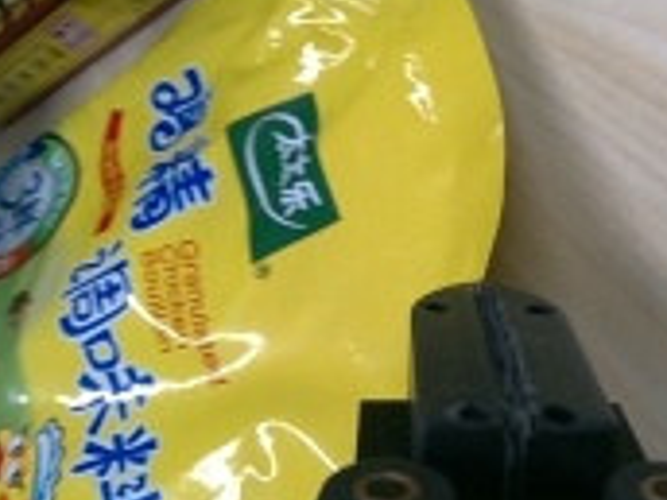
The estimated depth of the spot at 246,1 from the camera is 7.7 in.
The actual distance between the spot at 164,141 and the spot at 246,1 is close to 1.5 in.
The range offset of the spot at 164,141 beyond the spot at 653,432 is 2.8 in.
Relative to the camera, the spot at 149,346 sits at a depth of 6.3 in.
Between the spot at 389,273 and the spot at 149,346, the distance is 2.0 in.
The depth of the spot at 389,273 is 5.4 in.
